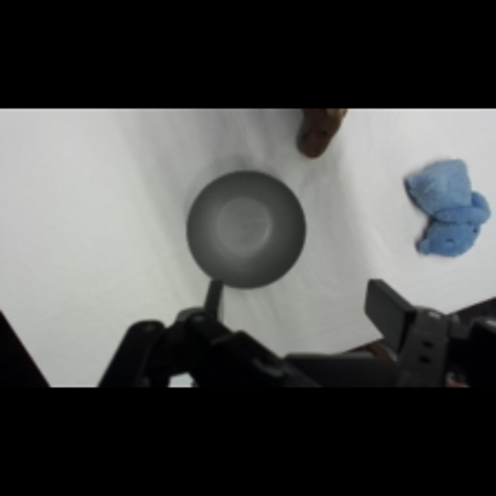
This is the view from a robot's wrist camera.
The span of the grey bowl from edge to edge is 174 mm.
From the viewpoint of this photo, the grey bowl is 449 mm away.
